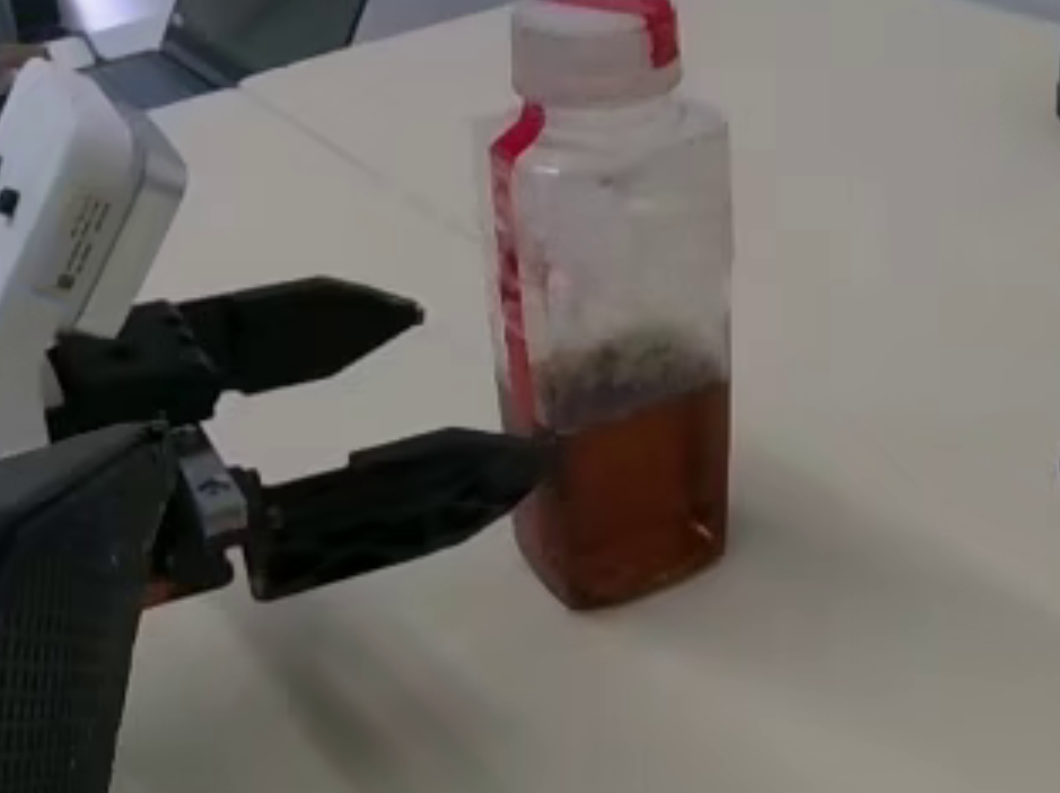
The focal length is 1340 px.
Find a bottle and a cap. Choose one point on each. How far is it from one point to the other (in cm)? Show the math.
Bottle: pixel (607, 188), depth ≈ 30.5 cm
Cap: pixel (590, 42), depth ≈ 29.3 cm
Offset in the image plane ≈ 3.1 cm
Depth offset = 30.5 − 29.3 = 1.2 cm
Straight-line distance = √(offset in the image plane² + depth offset²) = √(3.1² + 1.2²) = 3.3 cm
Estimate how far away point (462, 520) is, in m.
0.32
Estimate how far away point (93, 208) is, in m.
0.25
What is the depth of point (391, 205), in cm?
59.2
